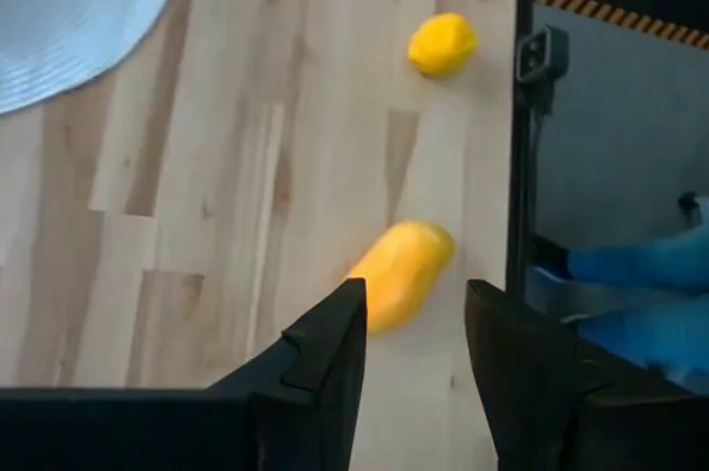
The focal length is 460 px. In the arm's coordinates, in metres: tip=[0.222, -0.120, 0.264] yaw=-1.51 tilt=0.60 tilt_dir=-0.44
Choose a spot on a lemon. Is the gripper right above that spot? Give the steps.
Lemon: at (442, 44)
Going straight down, the gripper lands at: (289, 302)
Gap right in the picture ≈ 0.123 m
Gap up in the picture ≈ 0.225 m
Picture right, in the arm's axes = (cos(yaw), sin(yaw)) = (cos(-1.51), sin(-1.51)) = (0.061, -0.998)
Picture up, in the arm's axes = (-sin(yaw), cos(yaw)) = (0.998, 0.061)
Move = gap right × picture right + gap up × picture up = 0.123 × (0.061, -0.998) + 0.225 × (0.998, 0.061) = (0.232, -0.109) m
Goal = tip + move = (0.222, -0.120) + (0.232, -0.109) = (0.454, -0.229) m
Length of the move = √(0.232² + (-0.109)²) = 0.256 m
Lined up (within 0.02 m)? 0.256 ≥ 0.02, so no
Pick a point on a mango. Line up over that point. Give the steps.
Mango: at (396, 271)
Going straight down, the gripper lands at: (289, 302)
Gap right in the picture ≈ 0.074 m
Gap up in the picture ≈ 0.024 m
Picture right, in the arm's axes = (cos(yaw), sin(yaw)) = (cos(-1.51), sin(-1.51)) = (0.061, -0.998)
Picture up, in the arm's axes = (-sin(yaw), cos(yaw)) = (0.998, 0.061)
Move = gap right × picture right + gap up × picture up = 0.074 × (0.061, -0.998) + 0.024 × (0.998, 0.061) = (0.028, -0.072) m
Goal = tip + move = (0.222, -0.120) + (0.028, -0.072) = (0.250, -0.192) m
Length of the move = √(0.028² + (-0.072)²) = 0.077 m
Lined up to begin with (within 0.02 m)? 0.077 ≥ 0.02, so no
